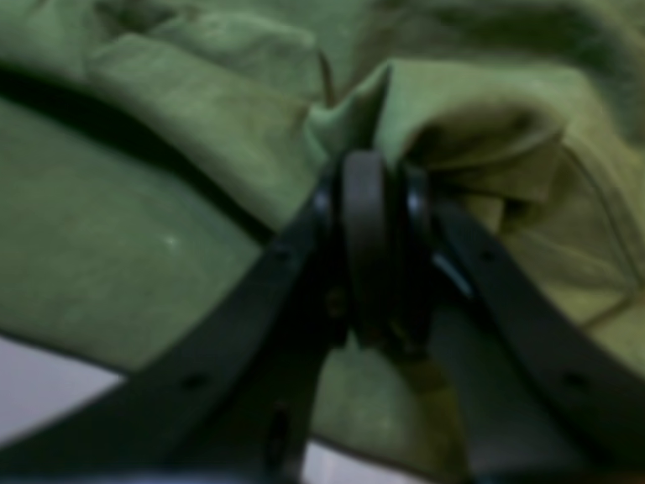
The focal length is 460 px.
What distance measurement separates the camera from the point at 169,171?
0.556 feet

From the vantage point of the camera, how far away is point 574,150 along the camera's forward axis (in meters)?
0.121

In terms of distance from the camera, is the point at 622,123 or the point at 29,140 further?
the point at 29,140

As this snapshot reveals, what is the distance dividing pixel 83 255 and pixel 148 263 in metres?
0.028

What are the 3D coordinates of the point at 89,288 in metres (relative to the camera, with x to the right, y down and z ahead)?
(-0.079, 0.016, 0.173)

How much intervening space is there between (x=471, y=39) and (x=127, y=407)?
0.464 feet

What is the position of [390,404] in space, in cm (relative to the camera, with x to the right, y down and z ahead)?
(2.2, 5.2, 14.7)

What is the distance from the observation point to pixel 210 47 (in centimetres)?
16.3

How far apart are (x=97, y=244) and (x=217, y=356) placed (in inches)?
4.94

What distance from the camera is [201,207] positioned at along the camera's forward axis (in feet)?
0.539

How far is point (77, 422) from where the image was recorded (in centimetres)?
5.5

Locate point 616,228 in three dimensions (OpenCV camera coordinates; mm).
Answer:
(86, -4, 123)

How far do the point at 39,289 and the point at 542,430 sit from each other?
174 millimetres

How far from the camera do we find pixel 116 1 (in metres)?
0.170

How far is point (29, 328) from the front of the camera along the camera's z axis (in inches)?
6.89

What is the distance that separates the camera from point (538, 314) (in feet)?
0.213

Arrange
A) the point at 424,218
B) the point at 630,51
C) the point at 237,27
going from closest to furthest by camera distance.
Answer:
the point at 424,218, the point at 630,51, the point at 237,27

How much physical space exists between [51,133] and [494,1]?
0.529 feet

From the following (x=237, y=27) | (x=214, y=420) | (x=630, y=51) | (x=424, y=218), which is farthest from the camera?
(x=237, y=27)

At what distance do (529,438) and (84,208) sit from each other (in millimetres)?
160

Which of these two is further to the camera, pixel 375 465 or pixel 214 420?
pixel 375 465

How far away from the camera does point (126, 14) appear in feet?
0.560
